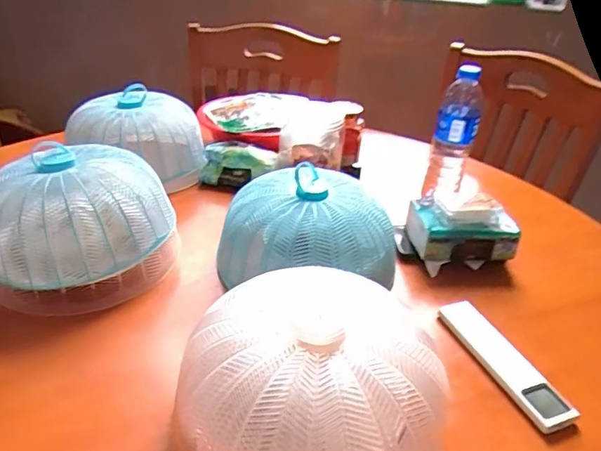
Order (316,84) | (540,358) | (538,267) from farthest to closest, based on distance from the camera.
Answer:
(316,84) > (538,267) > (540,358)

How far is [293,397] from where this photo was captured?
14.11 inches

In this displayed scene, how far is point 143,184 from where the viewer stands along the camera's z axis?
0.64 metres

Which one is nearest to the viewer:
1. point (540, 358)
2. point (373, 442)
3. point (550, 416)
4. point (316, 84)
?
point (373, 442)

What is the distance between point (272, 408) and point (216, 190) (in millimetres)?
559

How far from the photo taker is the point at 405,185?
40.66 inches

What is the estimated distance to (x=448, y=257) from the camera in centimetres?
67.8

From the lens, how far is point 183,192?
33.59 inches

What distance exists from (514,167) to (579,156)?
0.489ft

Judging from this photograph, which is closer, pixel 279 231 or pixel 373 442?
pixel 373 442

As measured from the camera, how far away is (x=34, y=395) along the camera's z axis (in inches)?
19.18

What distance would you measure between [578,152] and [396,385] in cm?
94.4

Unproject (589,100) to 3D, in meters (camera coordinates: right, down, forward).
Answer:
(0.621, -0.269, 1.059)

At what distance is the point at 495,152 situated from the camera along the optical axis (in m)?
1.25

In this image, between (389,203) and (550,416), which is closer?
(550,416)

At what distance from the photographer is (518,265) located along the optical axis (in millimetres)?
712

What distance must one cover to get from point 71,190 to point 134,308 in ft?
0.53

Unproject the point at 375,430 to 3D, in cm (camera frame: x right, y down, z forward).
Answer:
(5.5, 14.8, 35.6)

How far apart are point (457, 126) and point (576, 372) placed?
391mm

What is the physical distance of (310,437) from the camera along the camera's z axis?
0.35m

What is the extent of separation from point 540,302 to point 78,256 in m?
0.59

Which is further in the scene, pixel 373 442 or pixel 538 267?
pixel 538 267

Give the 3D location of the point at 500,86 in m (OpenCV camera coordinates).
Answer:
(0.490, -0.342, 1.209)
